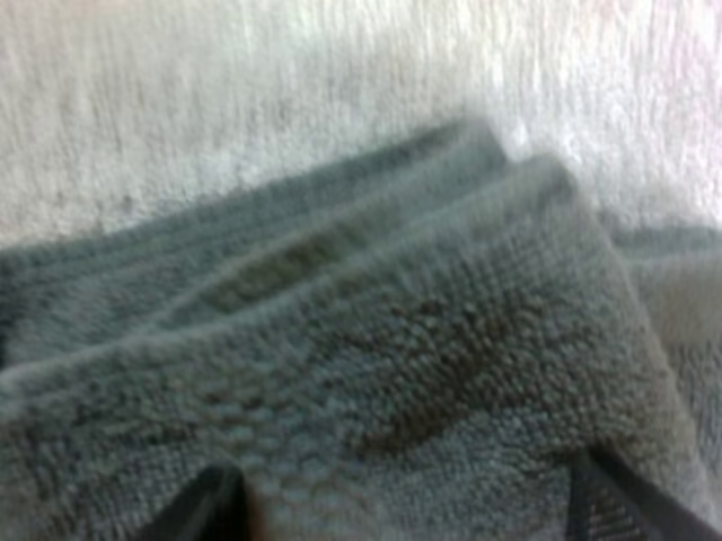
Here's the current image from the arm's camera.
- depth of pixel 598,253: 120 millimeters.
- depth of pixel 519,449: 110 millimeters.
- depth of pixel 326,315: 111 millimeters.
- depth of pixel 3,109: 125 millimeters.
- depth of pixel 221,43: 126 millimeters.
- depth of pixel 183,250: 117 millimeters.
